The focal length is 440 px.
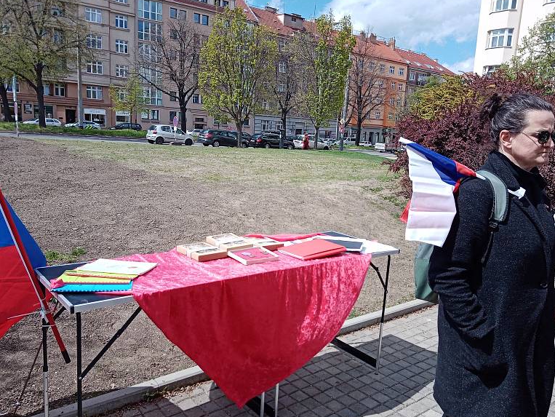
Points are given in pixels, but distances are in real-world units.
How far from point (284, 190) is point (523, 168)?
28.3 feet

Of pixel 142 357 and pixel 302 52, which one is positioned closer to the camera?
pixel 142 357

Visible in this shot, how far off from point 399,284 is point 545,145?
4.91 m

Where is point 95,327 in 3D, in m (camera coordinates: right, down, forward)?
(-1.80, 1.17, 4.40)

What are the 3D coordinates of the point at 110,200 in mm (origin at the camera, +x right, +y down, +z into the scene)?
(-3096, -148, 8234)

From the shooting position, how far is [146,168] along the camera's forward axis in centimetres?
1197

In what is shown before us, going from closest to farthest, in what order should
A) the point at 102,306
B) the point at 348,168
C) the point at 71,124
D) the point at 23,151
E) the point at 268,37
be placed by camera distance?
1. the point at 102,306
2. the point at 23,151
3. the point at 348,168
4. the point at 268,37
5. the point at 71,124

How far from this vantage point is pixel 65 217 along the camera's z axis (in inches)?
279

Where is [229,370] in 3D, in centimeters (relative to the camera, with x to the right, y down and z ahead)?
(-33, 110, 302)

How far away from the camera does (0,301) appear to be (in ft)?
8.84

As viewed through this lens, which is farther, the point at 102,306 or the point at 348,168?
the point at 348,168

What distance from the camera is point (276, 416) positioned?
335 cm

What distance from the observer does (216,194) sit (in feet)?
31.4

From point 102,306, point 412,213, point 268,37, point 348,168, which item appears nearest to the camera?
point 412,213

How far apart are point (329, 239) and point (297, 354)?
1.23 metres

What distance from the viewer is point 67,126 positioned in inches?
1487

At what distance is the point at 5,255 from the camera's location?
2725 millimetres

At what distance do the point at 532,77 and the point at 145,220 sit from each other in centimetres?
1062

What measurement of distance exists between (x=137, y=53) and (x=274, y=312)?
5319 centimetres

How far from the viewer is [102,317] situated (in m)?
4.58

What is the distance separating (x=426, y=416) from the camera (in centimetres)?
356

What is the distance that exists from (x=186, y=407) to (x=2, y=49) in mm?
36680

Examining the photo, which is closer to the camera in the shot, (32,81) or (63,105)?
(32,81)
